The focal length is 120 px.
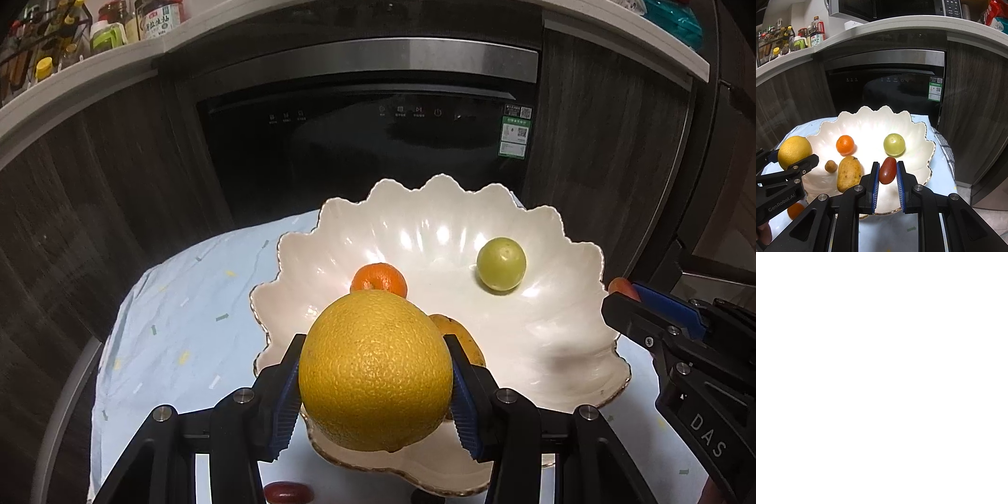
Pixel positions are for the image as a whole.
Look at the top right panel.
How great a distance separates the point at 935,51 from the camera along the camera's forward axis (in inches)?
11.25

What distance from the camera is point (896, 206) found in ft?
0.407

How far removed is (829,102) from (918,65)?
56.7 cm

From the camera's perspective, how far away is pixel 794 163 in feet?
0.365

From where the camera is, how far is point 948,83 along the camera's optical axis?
0.324 meters

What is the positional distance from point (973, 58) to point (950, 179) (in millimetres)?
340

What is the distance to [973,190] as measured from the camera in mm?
476

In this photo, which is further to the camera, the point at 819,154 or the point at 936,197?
the point at 819,154

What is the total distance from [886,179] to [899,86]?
381 millimetres

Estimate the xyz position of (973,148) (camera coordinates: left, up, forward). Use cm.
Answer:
(-38.6, -9.1, 38.9)

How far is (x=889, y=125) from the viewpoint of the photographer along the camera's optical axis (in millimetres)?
310

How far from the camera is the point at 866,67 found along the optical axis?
441 mm

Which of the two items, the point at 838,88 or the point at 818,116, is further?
the point at 818,116

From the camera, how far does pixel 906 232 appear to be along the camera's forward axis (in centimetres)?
12.7

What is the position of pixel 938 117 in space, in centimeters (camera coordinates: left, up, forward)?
(-21.3, 3.5, 41.0)

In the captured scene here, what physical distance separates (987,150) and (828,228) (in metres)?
0.565

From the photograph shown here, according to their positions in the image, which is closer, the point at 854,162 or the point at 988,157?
the point at 854,162
